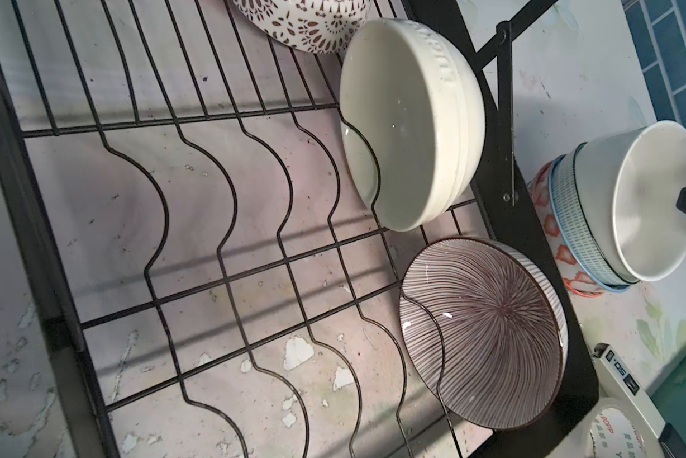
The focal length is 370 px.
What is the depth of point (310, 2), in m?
0.237
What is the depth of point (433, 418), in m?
0.279
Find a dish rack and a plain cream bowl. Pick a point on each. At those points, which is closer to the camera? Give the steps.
Dish rack: at (215, 265), depth ≈ 22.4 cm
Plain cream bowl: at (643, 190), depth ≈ 30.0 cm
Comparison: 22.4 < 30.0
Answer: dish rack
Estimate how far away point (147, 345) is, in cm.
20.1
